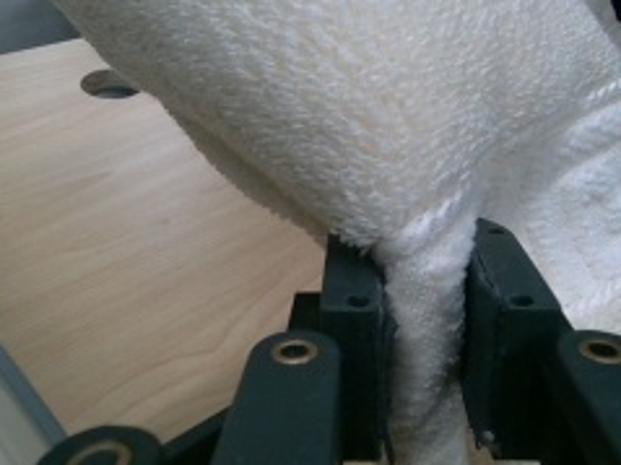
What's the range from the camera to the spot at pixel column 294, row 196?
a. 18.0 cm b. 8.7 cm c. 37.0 cm
Answer:
b.
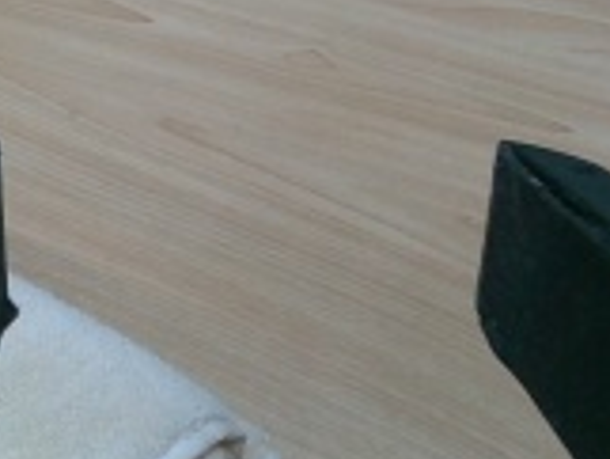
What's the range from the camera to the spot at pixel column 81, row 89?
a. 9.7 cm b. 32.2 cm c. 17.7 cm d. 58.6 cm
Answer:
b.
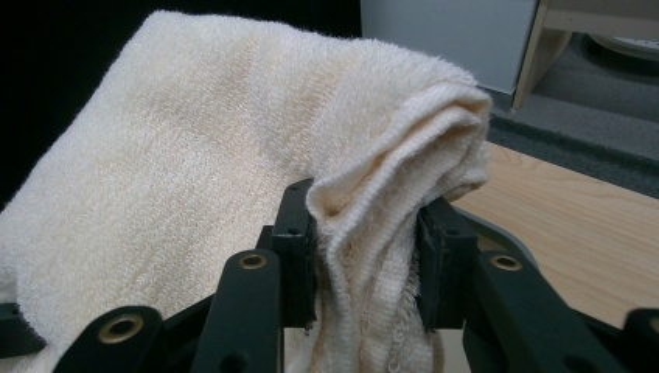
What's the range from the camera to the spot at pixel column 445, row 218?
a. 12.9 cm b. 8.0 cm
Answer:
b.
